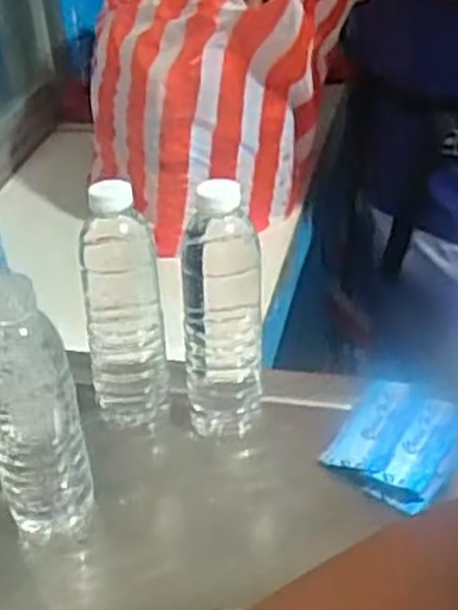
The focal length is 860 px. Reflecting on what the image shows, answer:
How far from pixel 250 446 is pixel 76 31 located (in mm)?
918

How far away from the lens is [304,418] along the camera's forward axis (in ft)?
2.33

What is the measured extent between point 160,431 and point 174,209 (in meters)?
0.33

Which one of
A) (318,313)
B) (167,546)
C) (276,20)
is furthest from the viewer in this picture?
(318,313)

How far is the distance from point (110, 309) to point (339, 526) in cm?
23.8

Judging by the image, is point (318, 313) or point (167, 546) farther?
point (318, 313)

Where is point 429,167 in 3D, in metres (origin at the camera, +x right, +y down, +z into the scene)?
(0.248, -0.169, 1.126)

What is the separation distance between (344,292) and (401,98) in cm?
29.3

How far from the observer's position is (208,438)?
703mm

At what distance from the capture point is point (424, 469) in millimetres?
651

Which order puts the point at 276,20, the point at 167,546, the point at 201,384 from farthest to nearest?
the point at 276,20 → the point at 201,384 → the point at 167,546

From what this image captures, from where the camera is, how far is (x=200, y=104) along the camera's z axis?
0.92 metres

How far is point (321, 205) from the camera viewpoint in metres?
1.12

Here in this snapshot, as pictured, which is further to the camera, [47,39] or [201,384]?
[47,39]

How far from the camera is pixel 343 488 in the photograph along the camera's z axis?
64.9 centimetres

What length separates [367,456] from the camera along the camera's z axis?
66.1cm

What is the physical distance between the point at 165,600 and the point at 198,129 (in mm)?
531

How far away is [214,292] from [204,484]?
0.15 m

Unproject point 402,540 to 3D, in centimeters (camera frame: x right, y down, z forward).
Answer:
(8.3, 11.2, 40.8)

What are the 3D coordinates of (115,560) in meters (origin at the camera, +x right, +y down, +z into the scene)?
(-0.081, 0.185, 0.600)

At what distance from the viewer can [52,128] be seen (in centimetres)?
128.3

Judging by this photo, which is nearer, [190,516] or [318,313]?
[190,516]

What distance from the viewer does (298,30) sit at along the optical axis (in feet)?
2.93
